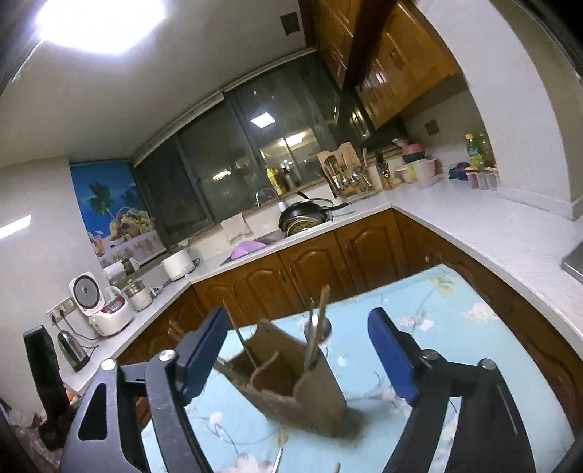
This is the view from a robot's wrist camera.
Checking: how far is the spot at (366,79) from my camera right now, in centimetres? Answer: 114
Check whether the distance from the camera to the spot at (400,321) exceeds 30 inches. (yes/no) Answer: no
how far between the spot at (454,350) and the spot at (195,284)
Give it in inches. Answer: 62
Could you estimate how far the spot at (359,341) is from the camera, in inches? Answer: 16
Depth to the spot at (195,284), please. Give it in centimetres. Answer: 149
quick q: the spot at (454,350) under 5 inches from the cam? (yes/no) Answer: no
